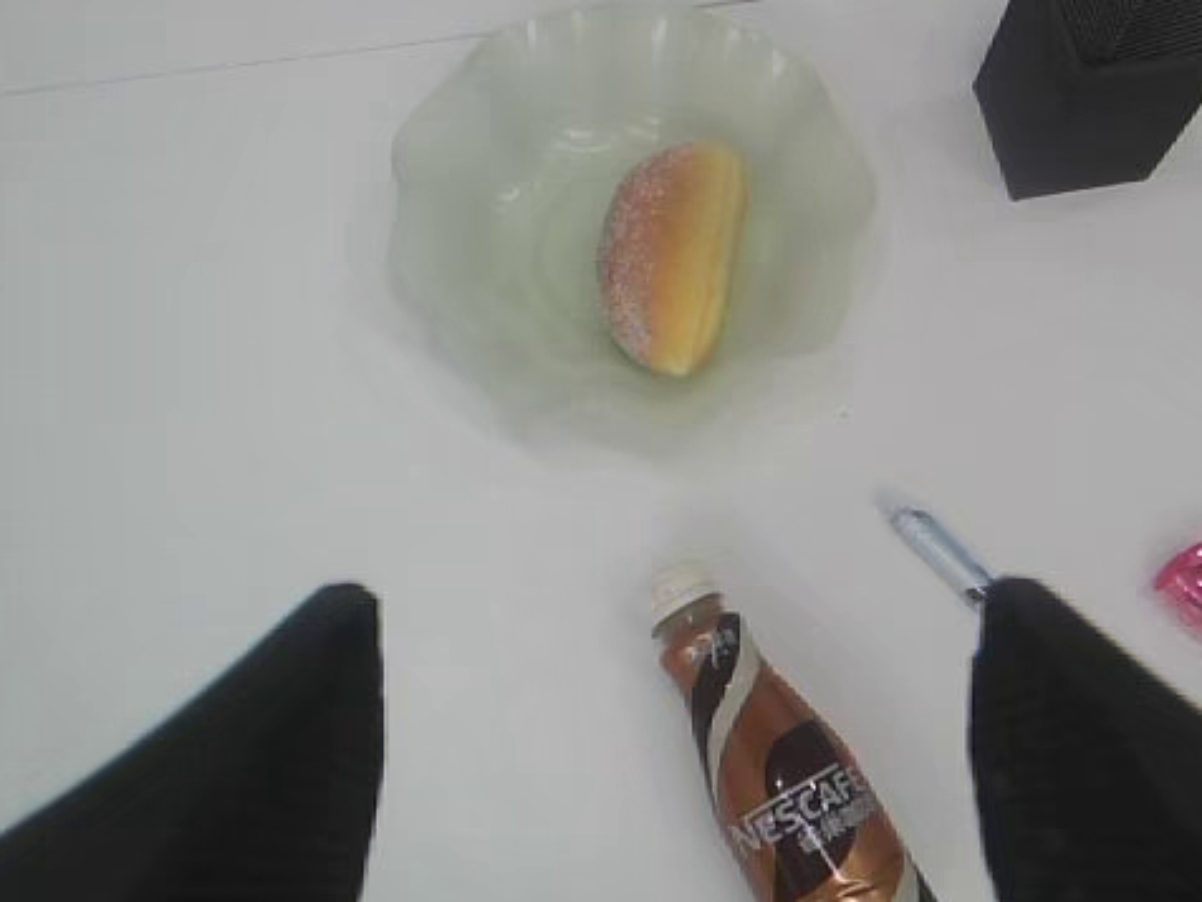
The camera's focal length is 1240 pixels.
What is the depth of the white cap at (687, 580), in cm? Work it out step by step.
Real size ≈ 2.6 cm
Opposite edges: (653, 602), (707, 569)
Size in the image = √((707 − 653)² + (602 − 569)²) = 63 px
Depth = focal length × real size ÷ size in the image = 1240 × 2.6 ÷ 63 = 51.2 cm
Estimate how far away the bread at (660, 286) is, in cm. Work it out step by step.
Real size ≈ 10.6 cm
Opposite edges: (645, 365), (689, 145)
Size in the image = √((689 − 645)² + (365 − 145)²) = 224 px
Depth = focal length × real size ÷ size in the image = 1240 × 10.6 ÷ 224 = 58.7 cm
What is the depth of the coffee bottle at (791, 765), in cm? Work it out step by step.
Real size ≈ 5.3 cm
Opposite edges: (716, 808), (839, 739)
Size in the image = √((839 − 716)² + (808 − 739)²) = 141 px
Depth = focal length × real size ÷ size in the image = 1240 × 5.3 ÷ 141 = 46.6 cm
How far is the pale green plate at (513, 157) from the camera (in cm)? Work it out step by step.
Real size ≈ 21.0 cm
Opposite edges: (397, 221), (867, 221)
Size in the image = 867 − 397 = 470 px
Depth = focal length × real size ÷ size in the image = 1240 × 21.0 ÷ 470 = 55.4 cm
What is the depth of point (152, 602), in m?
0.536
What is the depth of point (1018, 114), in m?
0.596
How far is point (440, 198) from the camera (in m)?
0.572
